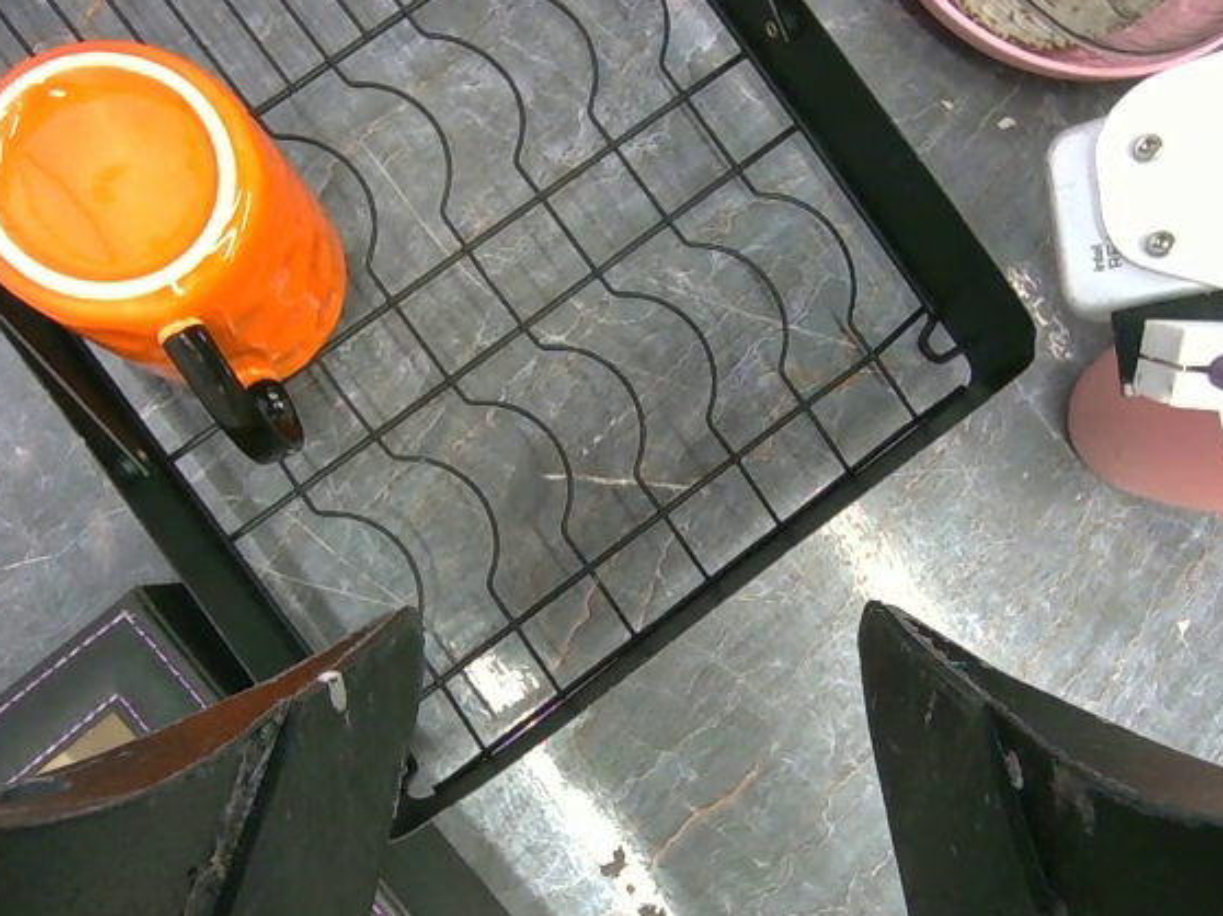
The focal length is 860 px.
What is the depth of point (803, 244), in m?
0.37
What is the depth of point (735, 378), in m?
0.36
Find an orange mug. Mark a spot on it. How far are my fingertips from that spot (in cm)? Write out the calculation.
Where the fingertips would meet: pixel (640, 628), depth ≈ 14.9 cm
Orange mug: pixel (128, 200), depth ≈ 23.8 cm
Ahead = object depth − fingertip depth = 23.8 − 14.9 = 8.9 cm
Right of the fingertips ≈ -14.4 cm
Down from the fingertips ≈ -10.8 cm
Distance = √(ahead² + right² + down²) = √(8.9² + (-14.4)² + (-10.8)²) = 20.1 cm
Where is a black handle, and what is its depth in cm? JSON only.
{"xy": [259, 419], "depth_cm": 27.7}
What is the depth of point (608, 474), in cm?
35.5
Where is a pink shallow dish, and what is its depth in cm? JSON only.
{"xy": [1147, 44], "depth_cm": 35.8}
